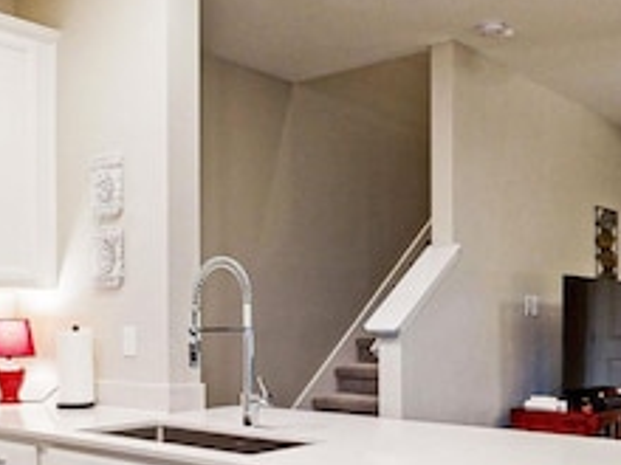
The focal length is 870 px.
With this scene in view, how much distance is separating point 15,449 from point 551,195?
14.4 feet

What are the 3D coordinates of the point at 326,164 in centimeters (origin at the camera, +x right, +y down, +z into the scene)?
(7, -44, 597)

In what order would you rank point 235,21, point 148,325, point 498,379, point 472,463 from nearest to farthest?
point 472,463
point 148,325
point 235,21
point 498,379

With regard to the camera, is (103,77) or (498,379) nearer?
(103,77)

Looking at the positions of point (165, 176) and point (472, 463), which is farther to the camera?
point (165, 176)

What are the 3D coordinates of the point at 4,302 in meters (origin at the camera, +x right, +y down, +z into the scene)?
(-1.34, 0.31, 3.64)

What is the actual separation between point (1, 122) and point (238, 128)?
79.1 inches

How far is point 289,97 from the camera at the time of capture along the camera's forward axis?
18.6 feet

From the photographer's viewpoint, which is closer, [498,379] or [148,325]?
[148,325]

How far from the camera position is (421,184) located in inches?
277

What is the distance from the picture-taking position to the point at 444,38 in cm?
493

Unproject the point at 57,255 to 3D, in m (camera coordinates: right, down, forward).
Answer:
(-1.06, 0.09, 3.51)

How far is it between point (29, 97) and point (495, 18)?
239 centimetres

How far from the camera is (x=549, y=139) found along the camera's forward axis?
614 cm

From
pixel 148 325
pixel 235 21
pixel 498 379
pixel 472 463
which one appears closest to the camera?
pixel 472 463

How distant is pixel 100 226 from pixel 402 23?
2.07 m

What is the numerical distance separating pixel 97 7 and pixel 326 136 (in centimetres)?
265

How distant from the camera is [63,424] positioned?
2.73 metres

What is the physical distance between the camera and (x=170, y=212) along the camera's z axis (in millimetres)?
3224

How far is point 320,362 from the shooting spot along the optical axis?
5.83m

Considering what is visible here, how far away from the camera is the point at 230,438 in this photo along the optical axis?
2685mm

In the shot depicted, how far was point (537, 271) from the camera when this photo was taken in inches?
232

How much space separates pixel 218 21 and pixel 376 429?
2.50m
